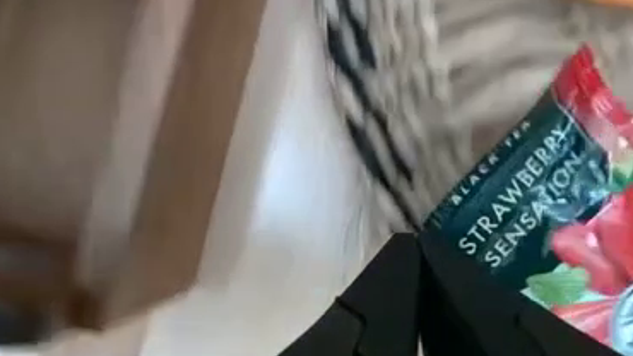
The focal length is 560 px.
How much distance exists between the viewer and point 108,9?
148 millimetres

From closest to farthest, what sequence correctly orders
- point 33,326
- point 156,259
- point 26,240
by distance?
point 33,326 < point 156,259 < point 26,240

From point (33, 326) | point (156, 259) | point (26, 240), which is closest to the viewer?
point (33, 326)

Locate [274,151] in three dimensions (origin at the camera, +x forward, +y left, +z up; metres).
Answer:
(0.148, 0.011, 0.007)

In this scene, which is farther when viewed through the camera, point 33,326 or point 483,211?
point 483,211

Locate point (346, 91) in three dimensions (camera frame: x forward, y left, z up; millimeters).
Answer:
(143, -8, 22)

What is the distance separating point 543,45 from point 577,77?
0.012 meters

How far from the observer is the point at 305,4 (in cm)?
14.7

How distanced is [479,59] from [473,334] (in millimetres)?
89

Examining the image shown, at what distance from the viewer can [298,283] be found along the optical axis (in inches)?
5.74

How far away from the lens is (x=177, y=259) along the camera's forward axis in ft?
0.430

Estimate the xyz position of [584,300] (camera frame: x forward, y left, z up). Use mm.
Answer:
(128, -64, -29)

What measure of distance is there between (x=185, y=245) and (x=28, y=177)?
0.048 metres

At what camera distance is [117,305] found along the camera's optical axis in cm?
10.7

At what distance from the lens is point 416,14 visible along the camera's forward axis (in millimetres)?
139

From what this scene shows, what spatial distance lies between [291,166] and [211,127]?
2.5cm

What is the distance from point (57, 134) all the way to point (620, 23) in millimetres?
147

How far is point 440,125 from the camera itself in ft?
0.451

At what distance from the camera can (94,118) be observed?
0.148 meters

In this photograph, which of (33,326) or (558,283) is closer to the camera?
(33,326)

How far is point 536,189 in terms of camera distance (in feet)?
0.431

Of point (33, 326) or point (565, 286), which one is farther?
point (565, 286)

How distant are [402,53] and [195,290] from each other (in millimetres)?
81
